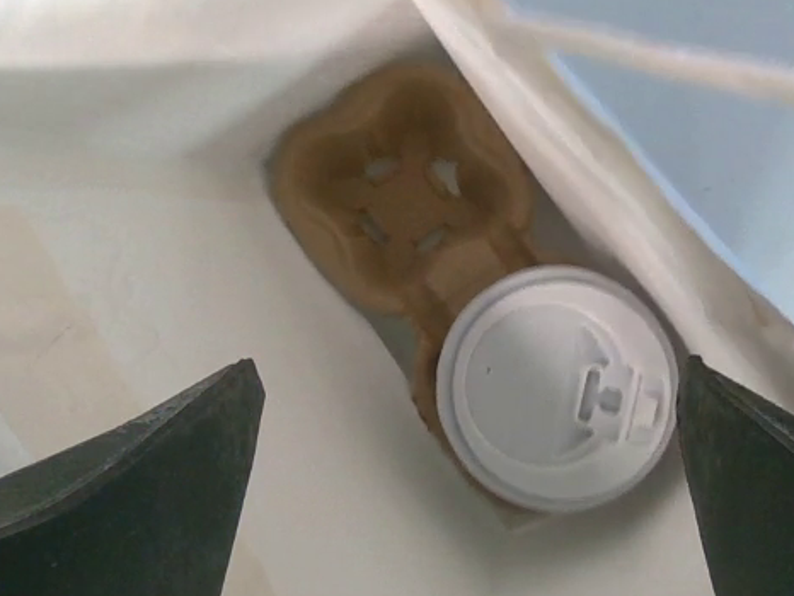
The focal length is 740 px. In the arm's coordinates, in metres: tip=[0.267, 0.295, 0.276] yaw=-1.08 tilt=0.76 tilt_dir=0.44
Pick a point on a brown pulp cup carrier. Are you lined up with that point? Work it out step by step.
Brown pulp cup carrier: at (401, 174)
Spot straight below the gripper: (445, 262)
Offset right in the image ≈ -0.022 m
Offset up in the image ≈ 0.047 m
Image right, in the arm's axes = (cos(yaw), sin(yaw)) = (cos(-1.08), sin(-1.08)) = (0.471, -0.882)
Image up, in the arm's axes = (-sin(yaw), cos(yaw)) = (0.882, 0.471)
Move = offset right * image right + offset up * image up = -0.022 * (0.471, -0.882) + 0.047 * (0.882, 0.471) = (0.031, 0.042) m
Target = tip + move = (0.267, 0.295) + (0.031, 0.042) = (0.298, 0.337) m
Distance to move = sqrt(0.031^2 + 0.042^2) = 0.052 m
Lined up (within 0.02 m)? 0.052 >= 0.02, so no
